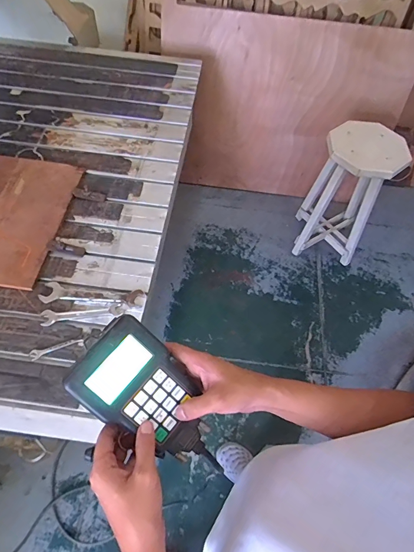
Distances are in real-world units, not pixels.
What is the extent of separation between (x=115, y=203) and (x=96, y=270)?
0.240 metres

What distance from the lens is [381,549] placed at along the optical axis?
251 mm

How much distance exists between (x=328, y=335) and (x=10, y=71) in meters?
1.736

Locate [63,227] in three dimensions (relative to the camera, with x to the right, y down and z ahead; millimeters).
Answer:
(-401, -137, 995)

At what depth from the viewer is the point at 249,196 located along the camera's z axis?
6.852ft

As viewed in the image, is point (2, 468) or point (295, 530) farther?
point (2, 468)

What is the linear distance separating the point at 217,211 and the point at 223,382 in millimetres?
1663

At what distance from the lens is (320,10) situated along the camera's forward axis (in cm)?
169.7

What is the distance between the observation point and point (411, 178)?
7.391 feet

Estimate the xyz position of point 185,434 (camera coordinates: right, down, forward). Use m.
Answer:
(-0.026, 0.198, 0.446)

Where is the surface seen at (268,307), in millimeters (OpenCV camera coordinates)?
(299, 153, 1755)

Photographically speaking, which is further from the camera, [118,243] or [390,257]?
[390,257]

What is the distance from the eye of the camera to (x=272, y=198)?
208.5cm

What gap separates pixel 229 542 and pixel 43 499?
1171mm

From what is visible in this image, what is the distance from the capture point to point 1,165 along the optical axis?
1.093 m

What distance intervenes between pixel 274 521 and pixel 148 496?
0.128 meters

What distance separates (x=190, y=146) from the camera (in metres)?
2.010

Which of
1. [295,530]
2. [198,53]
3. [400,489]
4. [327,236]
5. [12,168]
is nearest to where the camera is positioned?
[400,489]

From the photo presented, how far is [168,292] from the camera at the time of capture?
1.740 meters

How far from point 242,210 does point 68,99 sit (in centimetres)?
105.8

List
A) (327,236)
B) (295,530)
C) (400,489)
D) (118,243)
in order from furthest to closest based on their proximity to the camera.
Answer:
(327,236)
(118,243)
(295,530)
(400,489)

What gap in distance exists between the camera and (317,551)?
29.3 centimetres
